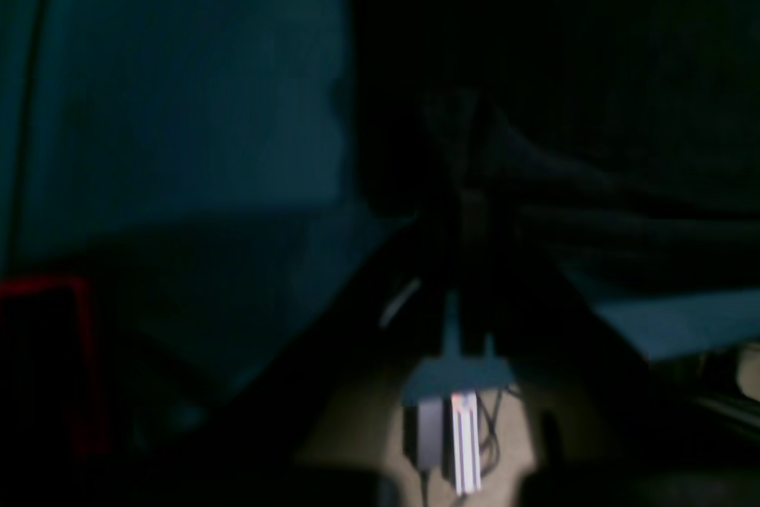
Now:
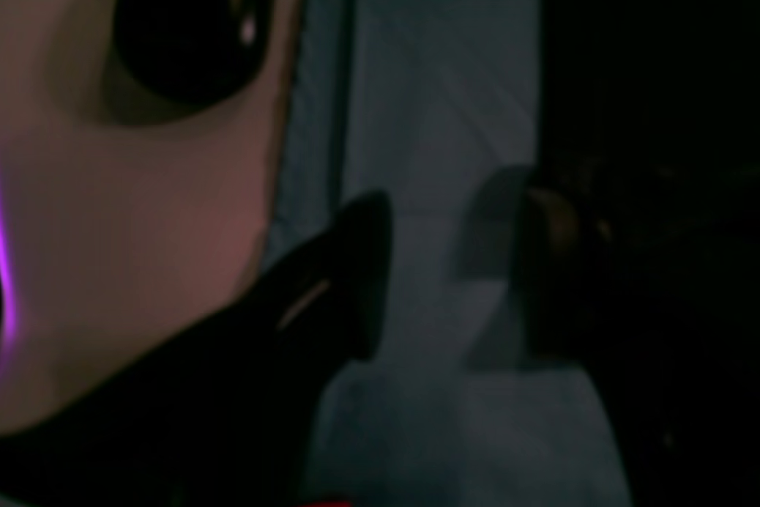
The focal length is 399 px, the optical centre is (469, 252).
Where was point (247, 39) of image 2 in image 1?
out of view
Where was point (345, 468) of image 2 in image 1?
[93, 227]
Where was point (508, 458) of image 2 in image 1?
[332, 215]
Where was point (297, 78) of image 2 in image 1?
out of view
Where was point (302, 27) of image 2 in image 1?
out of view
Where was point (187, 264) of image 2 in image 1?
out of view
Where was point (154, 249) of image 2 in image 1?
out of view
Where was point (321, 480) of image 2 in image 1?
[53, 242]
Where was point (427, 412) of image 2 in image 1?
[217, 158]
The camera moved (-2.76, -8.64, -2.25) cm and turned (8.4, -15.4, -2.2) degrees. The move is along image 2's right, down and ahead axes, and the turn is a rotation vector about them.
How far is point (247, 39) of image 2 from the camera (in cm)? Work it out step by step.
Match in image 1: out of view, so can't triangulate
Depth ≈ 18.3 cm
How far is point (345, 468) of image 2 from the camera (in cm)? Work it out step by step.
Match in image 1: (93, 227)
Lens distortion: small
Corrected for the turn = (93, 227) rotated by (-8.4, 15.4, 2.2) degrees = (258, 275)
Disparity in y = 275 − 468 = -193 px
Pixels from centre = 275 − 252 = 23 px
Depth = (focal length × move down − pixels from centre × move ahead) / disparity = (399 × (-8.64) − 23 × (-2.25)) / (-193) = (-3447.36 − (-51.75)) / (-193) = -3395.61 / (-193) = 17.6 cm
